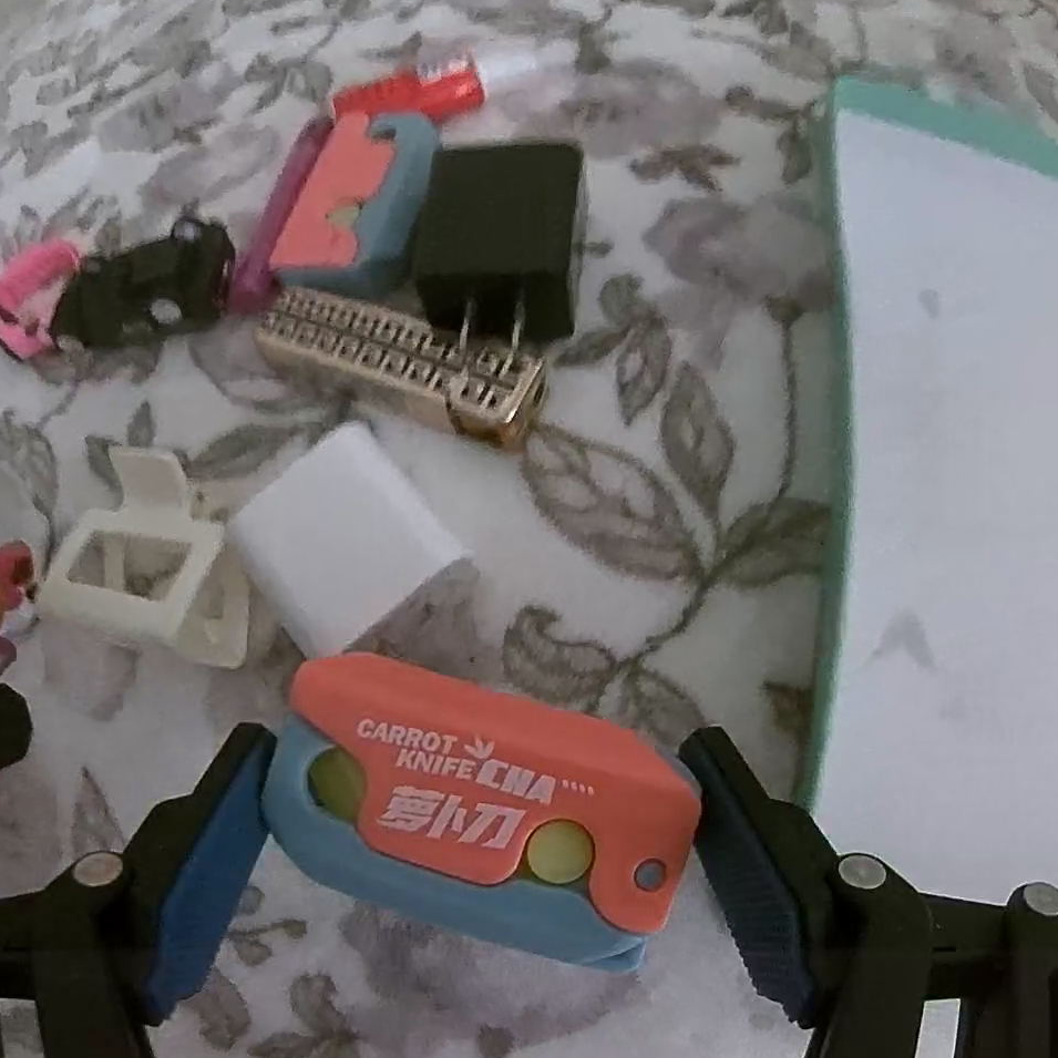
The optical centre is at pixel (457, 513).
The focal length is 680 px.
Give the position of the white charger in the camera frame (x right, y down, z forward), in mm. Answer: [-28, -2, 142]
